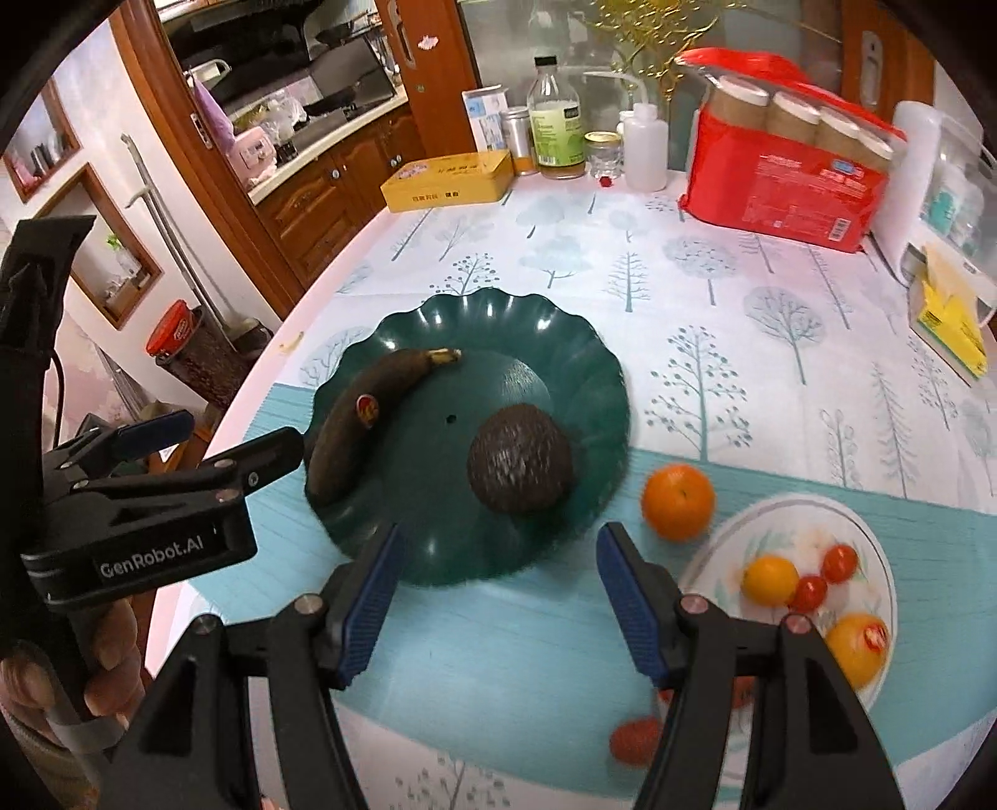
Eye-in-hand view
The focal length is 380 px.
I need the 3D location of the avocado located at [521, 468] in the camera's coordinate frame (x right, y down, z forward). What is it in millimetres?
(11, 20, 197)

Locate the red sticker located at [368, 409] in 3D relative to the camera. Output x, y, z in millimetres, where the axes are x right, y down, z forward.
(-96, -15, 268)

